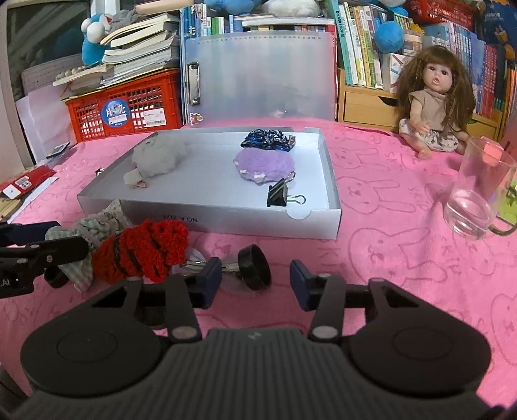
Input: If the robot picked up the purple plush, would it need to carry it left or right to reach the doll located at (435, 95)?
[1] left [2] right
Output: 2
Input: Using the doll as the origin, is the black binder clip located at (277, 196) up or down along the image's vertical axis?
[1] down [2] up
Output: 1
Input: Someone wants to drag the cloth located at (438, 143) to the purple plush. Do they drag it right or left in the picture?
[1] left [2] right
Output: 1
